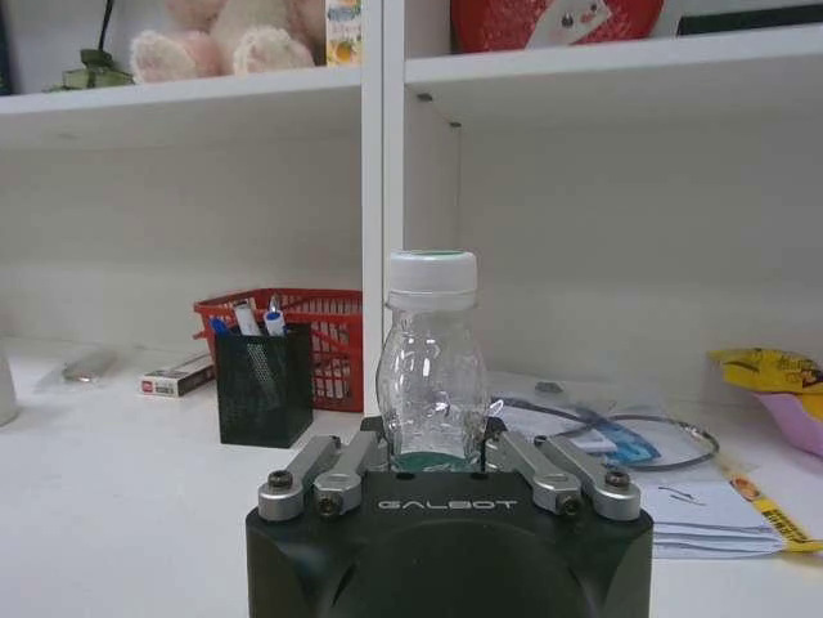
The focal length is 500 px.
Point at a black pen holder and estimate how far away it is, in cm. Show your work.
Location: (264, 376)
Edges: (263, 336), (267, 445)
Size in pixels = √((267 - 263)² + (445 - 336)²) = 109 px
Actual size ≈ 10.7 cm
Distance from the camera = focal length · actual size / size in pixels = 500 · 10.7 / 109 = 49.1 cm
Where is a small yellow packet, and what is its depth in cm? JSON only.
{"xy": [759, 370], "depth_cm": 49.9}
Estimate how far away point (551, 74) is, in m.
0.39
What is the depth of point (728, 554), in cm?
32.5
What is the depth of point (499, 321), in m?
0.67
